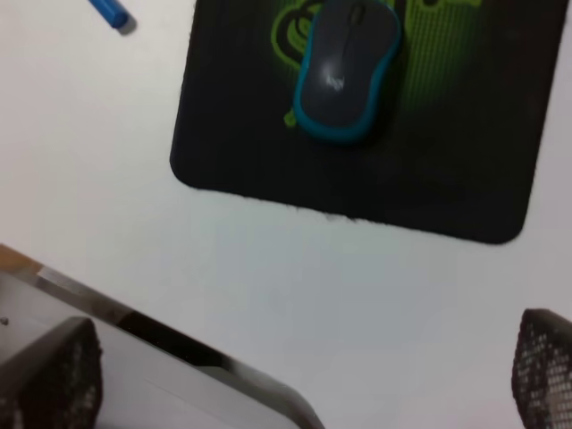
> Looking at this photo, is the spot at pixel column 119, row 77 farther from the camera than the mouse at column 347, row 69?
yes
> Range to the spot at pixel column 224, row 73? Reply in plain English.
38.9 cm, roughly.
> please estimate depth for the spot at pixel column 59, row 193
Reply in plain English.
41.4 cm or so.
> Estimate the distance between the camera and the spot at pixel column 68, row 271. Reply in plain English.
About 41.2 cm from the camera.
> Give the depth of the spot at pixel column 266, row 24 relative to the camera. Reply in plain English.
Roughly 38.3 cm from the viewpoint.
> How far does the camera sit from the spot at pixel column 29, row 88? Reply in plain English.
That's 41.9 cm.
> Give me the range from the camera to the spot at pixel column 138, row 162. Reply in plain English.
It's about 40.3 cm away.
